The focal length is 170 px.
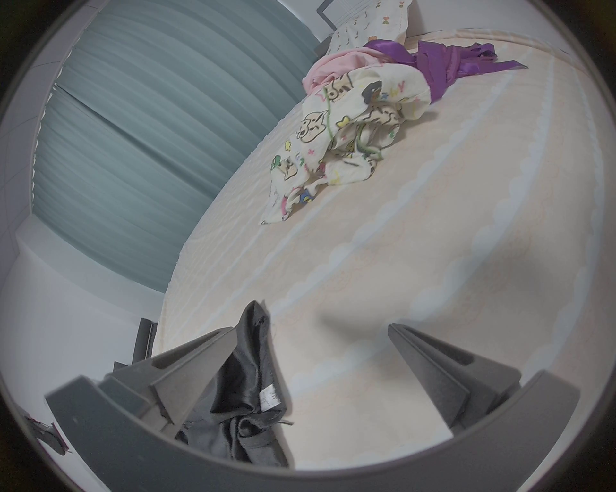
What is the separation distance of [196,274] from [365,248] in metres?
0.547

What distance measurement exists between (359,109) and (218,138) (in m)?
1.430

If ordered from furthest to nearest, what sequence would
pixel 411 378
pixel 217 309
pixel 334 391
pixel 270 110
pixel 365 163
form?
pixel 270 110, pixel 217 309, pixel 365 163, pixel 334 391, pixel 411 378

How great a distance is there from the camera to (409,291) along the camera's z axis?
99 millimetres

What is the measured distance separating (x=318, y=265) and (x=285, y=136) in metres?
0.582

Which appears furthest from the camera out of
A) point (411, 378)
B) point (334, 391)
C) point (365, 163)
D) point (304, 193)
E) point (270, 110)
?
point (270, 110)

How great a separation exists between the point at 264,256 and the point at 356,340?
0.568 feet

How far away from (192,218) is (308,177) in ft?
5.556

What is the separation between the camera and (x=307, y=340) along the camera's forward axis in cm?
13.0

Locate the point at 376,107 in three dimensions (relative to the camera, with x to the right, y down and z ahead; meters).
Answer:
(0.073, -0.147, 0.137)

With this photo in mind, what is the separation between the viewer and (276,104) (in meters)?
1.064

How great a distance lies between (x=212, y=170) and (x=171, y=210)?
587mm

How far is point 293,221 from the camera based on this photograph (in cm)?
22.7

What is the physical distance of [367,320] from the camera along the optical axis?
0.356ft

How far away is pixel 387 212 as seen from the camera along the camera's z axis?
0.451 feet

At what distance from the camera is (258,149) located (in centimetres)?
83.4

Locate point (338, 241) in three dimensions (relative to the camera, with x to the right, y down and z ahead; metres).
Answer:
(0.030, -0.005, 0.159)

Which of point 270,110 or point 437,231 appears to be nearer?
point 437,231

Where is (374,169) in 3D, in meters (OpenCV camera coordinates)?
(0.076, -0.087, 0.171)

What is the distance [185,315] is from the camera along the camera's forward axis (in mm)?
398

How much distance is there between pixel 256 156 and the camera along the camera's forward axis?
734 mm

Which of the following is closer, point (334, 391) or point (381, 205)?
point (334, 391)

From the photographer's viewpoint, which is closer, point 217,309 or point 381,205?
point 381,205
